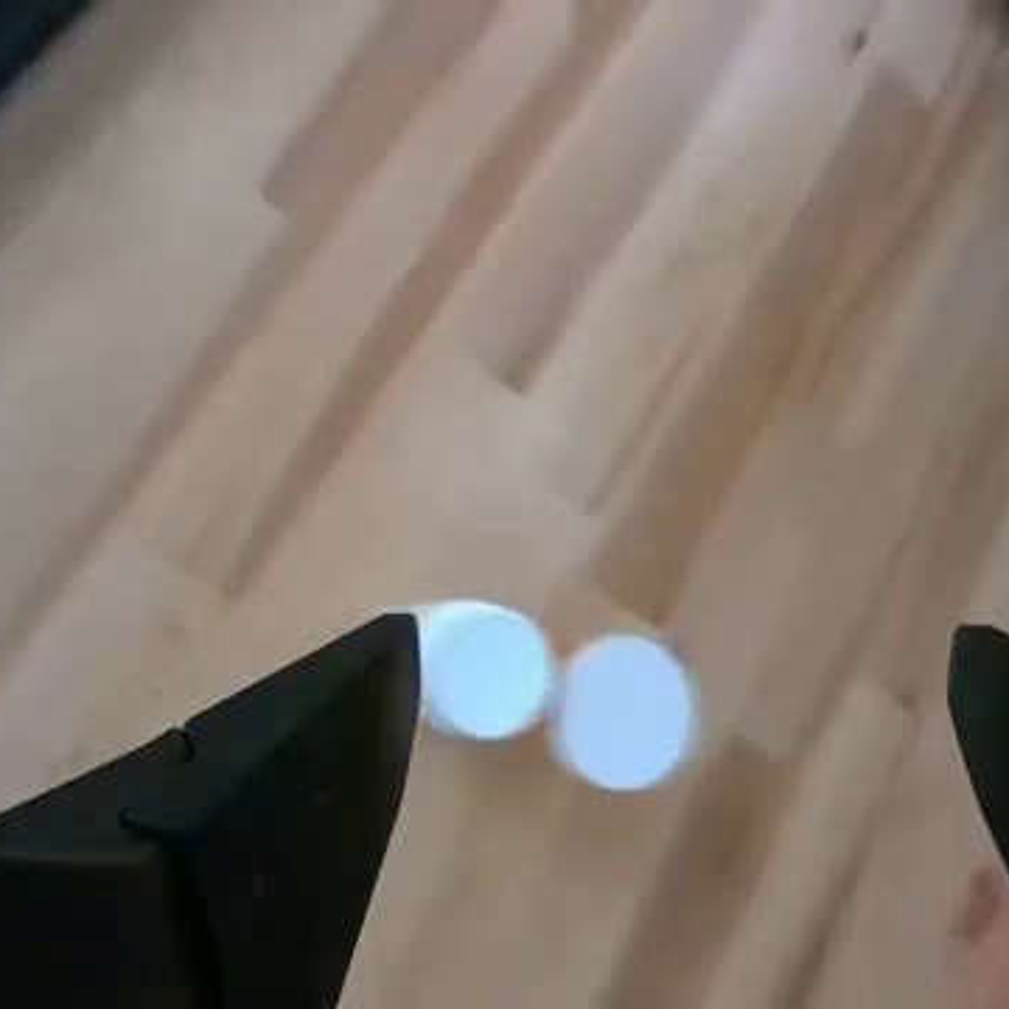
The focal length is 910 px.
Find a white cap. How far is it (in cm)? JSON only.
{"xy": [626, 710], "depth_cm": 26.7}
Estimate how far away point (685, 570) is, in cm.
35.4
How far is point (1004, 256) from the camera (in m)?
0.444
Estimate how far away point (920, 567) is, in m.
0.402
